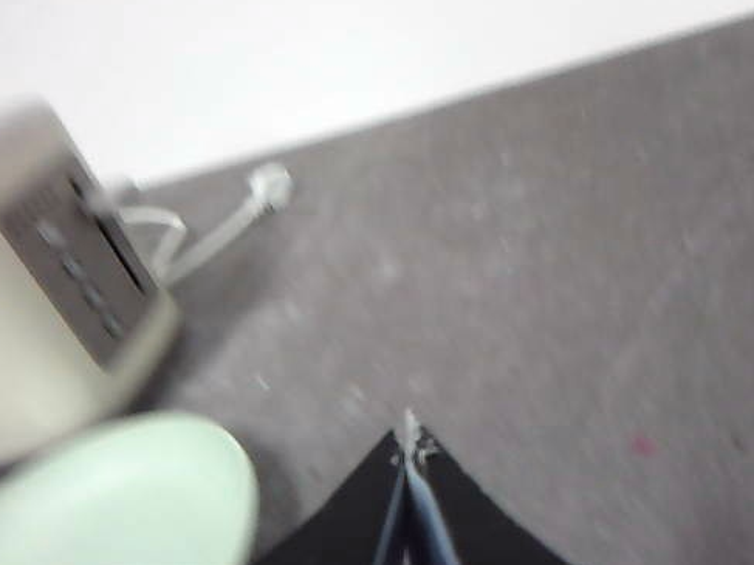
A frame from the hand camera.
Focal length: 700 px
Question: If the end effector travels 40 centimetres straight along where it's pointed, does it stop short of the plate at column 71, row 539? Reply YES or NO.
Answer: NO

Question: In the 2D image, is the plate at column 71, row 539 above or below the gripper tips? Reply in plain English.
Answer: The plate at column 71, row 539 appears below the gripper tips in the 2D image.

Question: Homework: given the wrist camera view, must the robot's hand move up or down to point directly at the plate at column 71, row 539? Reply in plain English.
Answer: To line up on the plate at column 71, row 539, the camera view shows the gripper should go down.

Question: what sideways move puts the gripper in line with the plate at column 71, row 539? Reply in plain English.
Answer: The lateral offset of the plate at column 71, row 539 from the gripper fingertips is 17.7 centimetres left.

